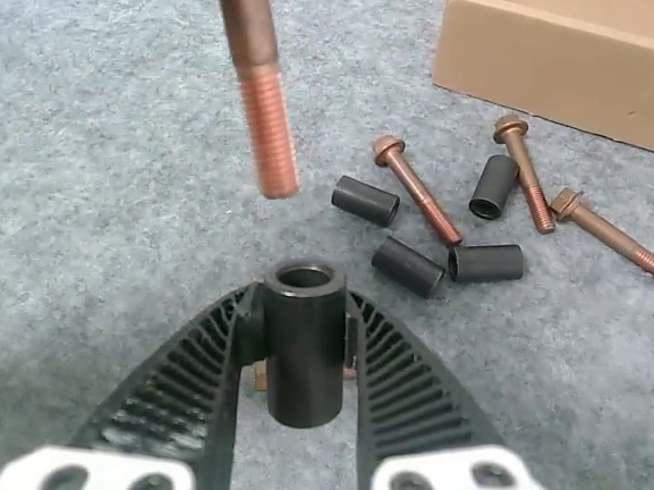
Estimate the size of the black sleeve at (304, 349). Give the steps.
Real size ~ 4.3 cm
Edge pixels: (304, 260), (304, 428)
Size in the image = 428 - 260 = 168 px
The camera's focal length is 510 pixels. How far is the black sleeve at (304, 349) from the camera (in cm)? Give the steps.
Distance from the camera = focal length * real size / size in the image = 510 * 4.3 / 168 = 13.1 cm
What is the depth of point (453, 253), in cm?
26.2
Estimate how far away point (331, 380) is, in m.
0.129
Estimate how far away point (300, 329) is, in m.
0.120
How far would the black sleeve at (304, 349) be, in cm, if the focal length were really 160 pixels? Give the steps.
Distance from the camera = focal length * real size / size in the image = 160 * 4.3 / 168 = 4.1 cm
